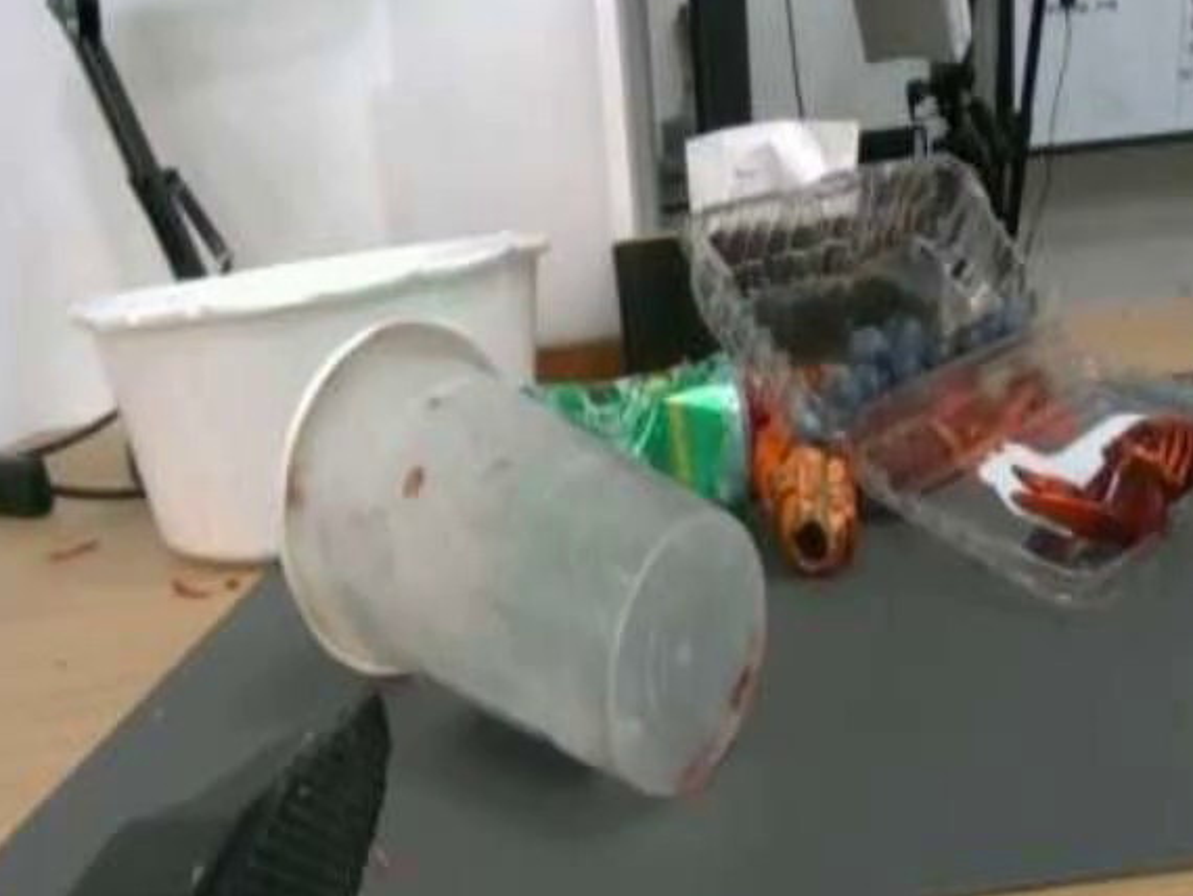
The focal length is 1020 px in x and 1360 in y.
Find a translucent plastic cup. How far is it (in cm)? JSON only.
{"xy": [471, 543], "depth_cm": 26.6}
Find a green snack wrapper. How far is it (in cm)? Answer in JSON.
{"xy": [674, 421], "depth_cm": 41.3}
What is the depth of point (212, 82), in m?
0.77
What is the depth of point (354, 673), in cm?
35.5
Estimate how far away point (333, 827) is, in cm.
10.4
